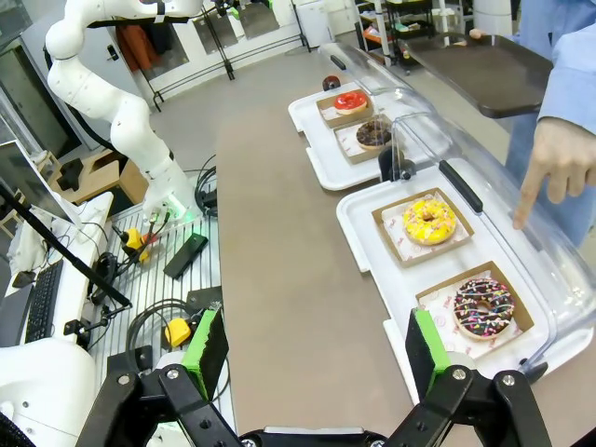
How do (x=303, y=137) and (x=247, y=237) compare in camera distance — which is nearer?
(x=247, y=237)

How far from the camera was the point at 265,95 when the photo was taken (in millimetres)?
3225

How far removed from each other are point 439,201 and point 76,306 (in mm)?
1007

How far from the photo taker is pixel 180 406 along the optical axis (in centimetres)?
8.1

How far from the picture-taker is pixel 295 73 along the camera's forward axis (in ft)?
11.264

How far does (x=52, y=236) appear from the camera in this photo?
0.557m

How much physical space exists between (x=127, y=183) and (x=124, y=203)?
16.5 cm

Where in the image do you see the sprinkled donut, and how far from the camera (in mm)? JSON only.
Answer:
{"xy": [483, 307], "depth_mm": 422}

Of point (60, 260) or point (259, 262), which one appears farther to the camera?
point (60, 260)

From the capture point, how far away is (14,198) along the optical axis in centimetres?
47.1

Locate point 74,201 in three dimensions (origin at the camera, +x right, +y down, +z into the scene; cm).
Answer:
(-191.5, -26.1, 242.8)

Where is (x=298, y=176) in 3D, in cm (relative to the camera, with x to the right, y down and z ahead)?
(0.0, -13.3, 79.4)

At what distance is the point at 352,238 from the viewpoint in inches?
23.46

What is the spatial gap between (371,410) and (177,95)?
183.42 inches

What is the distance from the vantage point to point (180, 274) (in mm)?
895

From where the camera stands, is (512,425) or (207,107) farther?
(207,107)

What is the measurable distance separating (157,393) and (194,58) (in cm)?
467.5

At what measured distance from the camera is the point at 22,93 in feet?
11.166
